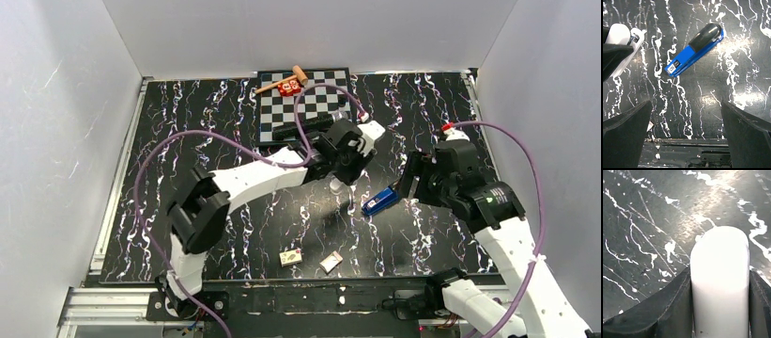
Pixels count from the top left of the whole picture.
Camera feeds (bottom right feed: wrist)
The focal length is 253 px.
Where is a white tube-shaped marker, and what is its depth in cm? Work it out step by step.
Location: (720, 300)
Edges: (693, 311), (748, 311)
Apparent span = 748 - 693 = 55 px
Physical span ≈ 2.7 cm
Depth = focal length * physical span / apparent span = 253 * 2.7 / 55 = 12.4 cm
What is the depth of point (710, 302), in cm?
11.8
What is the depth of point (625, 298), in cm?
25.5
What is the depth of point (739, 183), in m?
0.25
